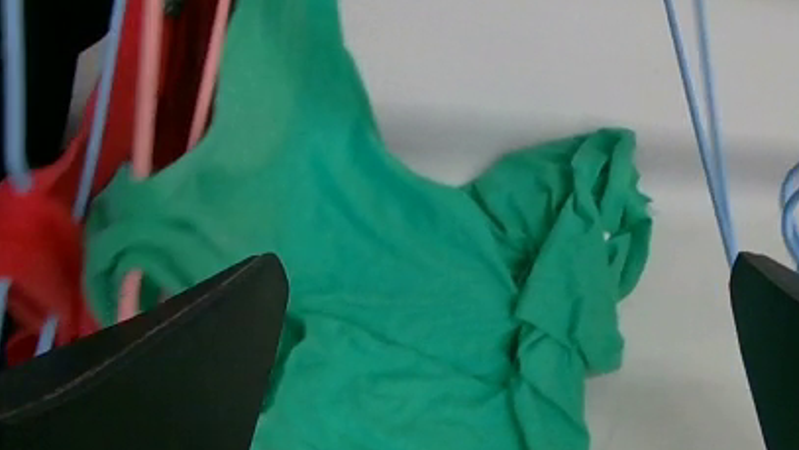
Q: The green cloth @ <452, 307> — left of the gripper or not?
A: yes
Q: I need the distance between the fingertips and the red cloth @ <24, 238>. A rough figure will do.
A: approx. 137 millimeters
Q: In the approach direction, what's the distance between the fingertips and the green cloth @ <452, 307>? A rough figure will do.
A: approx. 184 millimeters
